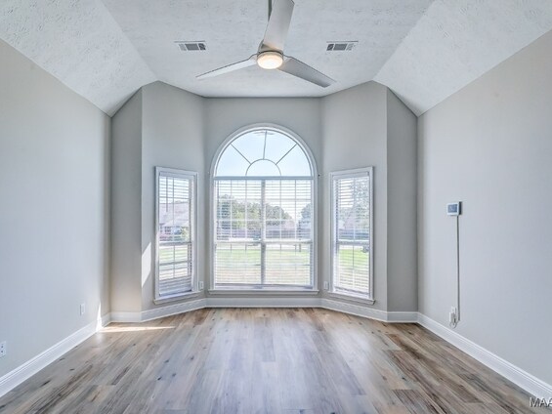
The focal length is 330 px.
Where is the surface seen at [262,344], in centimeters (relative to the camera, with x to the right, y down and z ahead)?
(-15, 150, 355)

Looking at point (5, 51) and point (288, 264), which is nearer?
point (5, 51)

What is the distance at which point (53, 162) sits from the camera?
3223mm

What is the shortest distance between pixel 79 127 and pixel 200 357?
112 inches

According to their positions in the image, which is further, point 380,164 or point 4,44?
point 380,164

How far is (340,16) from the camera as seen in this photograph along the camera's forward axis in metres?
3.05

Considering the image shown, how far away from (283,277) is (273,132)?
2288 mm

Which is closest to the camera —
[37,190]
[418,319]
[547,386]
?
[547,386]

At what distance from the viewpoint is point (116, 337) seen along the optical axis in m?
3.81

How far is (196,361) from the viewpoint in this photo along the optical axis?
3135mm

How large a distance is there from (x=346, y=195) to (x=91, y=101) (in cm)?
353

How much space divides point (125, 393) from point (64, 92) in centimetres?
300

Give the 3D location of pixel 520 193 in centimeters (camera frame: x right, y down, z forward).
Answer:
(204, -11, 269)

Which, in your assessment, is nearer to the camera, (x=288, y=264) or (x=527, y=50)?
(x=527, y=50)

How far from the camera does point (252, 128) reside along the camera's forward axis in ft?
16.6

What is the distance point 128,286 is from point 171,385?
201cm

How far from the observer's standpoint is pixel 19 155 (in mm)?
2770

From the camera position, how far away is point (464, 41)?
9.75 feet

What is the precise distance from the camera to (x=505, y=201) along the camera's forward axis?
112 inches

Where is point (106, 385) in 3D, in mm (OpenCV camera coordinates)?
(-1411, 1481, 2714)

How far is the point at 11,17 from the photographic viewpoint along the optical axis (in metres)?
2.47

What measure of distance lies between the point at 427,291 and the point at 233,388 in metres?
2.75

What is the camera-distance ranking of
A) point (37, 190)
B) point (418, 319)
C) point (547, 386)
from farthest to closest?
point (418, 319) > point (37, 190) > point (547, 386)
